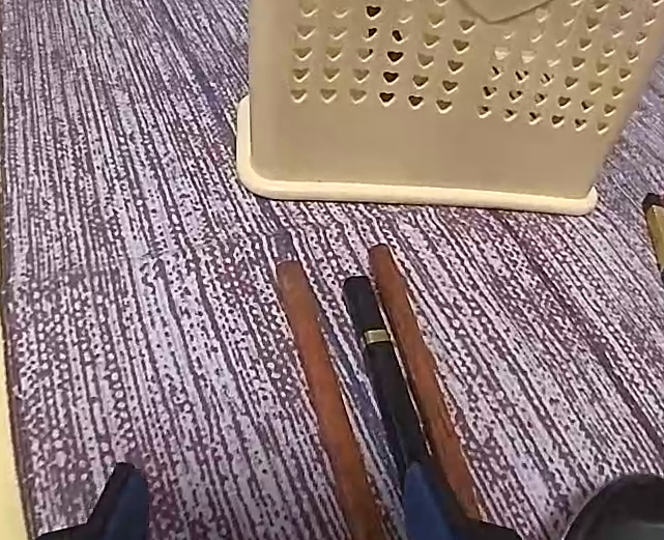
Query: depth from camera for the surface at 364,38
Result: 0.169 m.
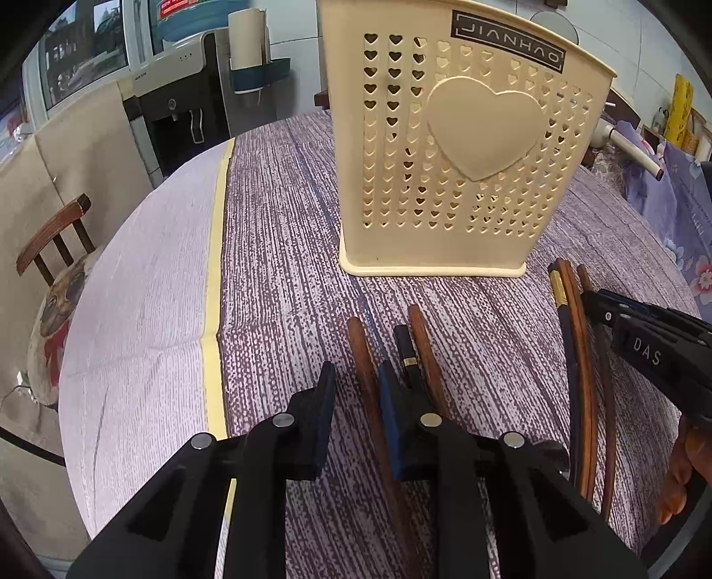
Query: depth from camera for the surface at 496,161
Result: 0.103 m.
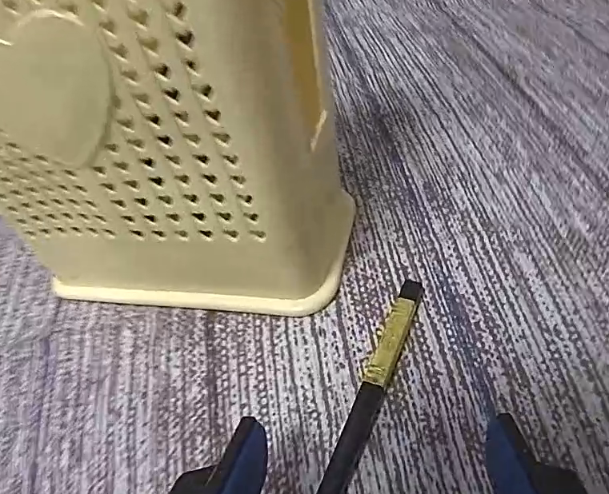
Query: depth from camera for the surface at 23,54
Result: 0.105 m.
